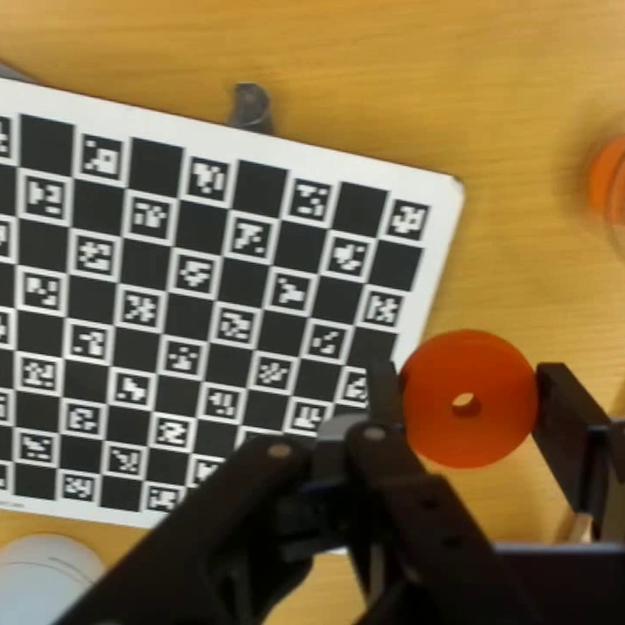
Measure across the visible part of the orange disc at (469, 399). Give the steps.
Physical size ≈ 3.6 cm
Endpoints: (463, 330), (476, 466)
Size in pixels = sqrt((476 - 463)^2 + (466 - 330)^2) = 137 px
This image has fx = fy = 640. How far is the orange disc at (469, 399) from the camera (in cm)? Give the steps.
Distance from the camera = focal length * physical size / size in pixels = 640 * 3.6 / 137 = 16.8 cm
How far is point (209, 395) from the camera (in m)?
0.287
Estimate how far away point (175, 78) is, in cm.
25.0
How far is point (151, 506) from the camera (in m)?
0.312
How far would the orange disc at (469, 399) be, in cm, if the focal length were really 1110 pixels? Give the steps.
Distance from the camera = focal length * physical size / size in pixels = 1110 * 3.6 / 137 = 29.2 cm
